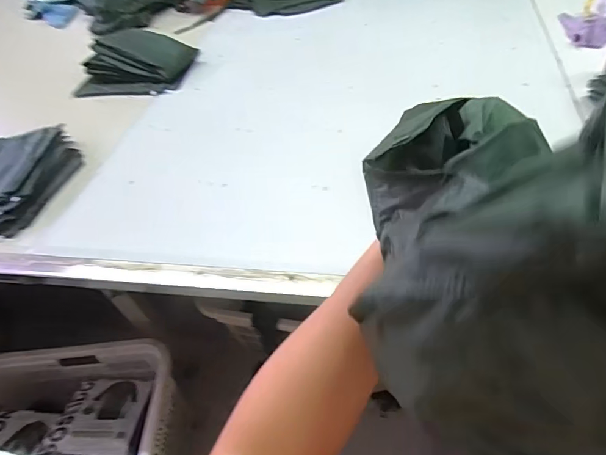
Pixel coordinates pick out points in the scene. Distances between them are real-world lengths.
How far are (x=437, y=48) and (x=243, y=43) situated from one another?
0.689 m

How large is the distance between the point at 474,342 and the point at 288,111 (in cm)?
111.7

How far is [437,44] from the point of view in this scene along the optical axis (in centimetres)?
129.8

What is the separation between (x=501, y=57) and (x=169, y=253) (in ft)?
3.581

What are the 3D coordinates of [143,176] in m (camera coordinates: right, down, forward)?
(-0.377, -0.120, 1.023)

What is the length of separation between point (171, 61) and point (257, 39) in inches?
13.10

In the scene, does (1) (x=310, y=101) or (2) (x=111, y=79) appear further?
(2) (x=111, y=79)

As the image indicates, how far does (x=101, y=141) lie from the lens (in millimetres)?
1179

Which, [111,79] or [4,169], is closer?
[4,169]

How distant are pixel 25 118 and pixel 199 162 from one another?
0.611 meters

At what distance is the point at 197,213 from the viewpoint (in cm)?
111.0

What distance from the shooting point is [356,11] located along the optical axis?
1.545 metres

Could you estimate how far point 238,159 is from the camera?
1137mm

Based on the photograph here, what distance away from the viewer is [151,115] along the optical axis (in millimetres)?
1242

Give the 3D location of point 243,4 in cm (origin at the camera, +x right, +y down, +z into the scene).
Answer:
(-23.9, -91.7, 174.7)

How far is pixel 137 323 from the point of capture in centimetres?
126.0

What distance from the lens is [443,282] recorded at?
19.3 cm

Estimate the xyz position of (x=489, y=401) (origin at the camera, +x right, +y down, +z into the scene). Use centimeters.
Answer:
(9.2, 8.6, 19.5)

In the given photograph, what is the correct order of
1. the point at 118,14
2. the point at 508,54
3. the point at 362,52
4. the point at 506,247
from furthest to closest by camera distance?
the point at 118,14
the point at 362,52
the point at 508,54
the point at 506,247

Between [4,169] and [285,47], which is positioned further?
[285,47]

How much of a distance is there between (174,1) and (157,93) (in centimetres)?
68.2

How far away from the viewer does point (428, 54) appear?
4.165 ft

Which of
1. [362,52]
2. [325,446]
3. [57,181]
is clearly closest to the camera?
[325,446]
